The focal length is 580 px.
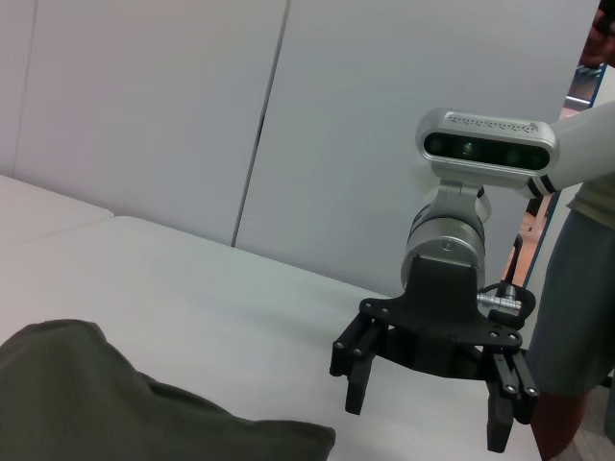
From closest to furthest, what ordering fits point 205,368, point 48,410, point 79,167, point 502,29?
point 48,410 → point 205,368 → point 502,29 → point 79,167

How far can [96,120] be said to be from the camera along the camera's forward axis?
895mm

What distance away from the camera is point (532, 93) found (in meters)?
0.773

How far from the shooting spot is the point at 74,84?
890 millimetres

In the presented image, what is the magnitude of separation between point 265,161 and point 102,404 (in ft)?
1.698

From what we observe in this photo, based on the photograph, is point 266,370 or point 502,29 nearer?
point 266,370

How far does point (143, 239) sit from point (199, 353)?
12.78 inches

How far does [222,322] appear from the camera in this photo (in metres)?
0.611

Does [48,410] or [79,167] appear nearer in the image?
[48,410]

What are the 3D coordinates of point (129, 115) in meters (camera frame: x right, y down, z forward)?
(-0.257, -0.178, 0.884)

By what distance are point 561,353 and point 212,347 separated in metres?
0.717

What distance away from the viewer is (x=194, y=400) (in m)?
0.423

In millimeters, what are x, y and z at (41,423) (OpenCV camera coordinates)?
(-166, 122, 380)

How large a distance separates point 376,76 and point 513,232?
0.941 ft

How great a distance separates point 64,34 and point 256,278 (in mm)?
469

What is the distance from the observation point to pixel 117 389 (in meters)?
0.409

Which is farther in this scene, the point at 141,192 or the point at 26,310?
the point at 141,192

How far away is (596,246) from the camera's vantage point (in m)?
0.928

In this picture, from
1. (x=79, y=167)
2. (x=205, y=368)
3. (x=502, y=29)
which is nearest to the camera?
(x=205, y=368)

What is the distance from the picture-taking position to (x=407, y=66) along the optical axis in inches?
31.26

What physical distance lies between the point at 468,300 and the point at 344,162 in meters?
0.505

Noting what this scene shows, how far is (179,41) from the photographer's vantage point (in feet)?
2.772

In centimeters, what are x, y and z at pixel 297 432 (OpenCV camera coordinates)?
(-0.3, 14.7, 43.7)
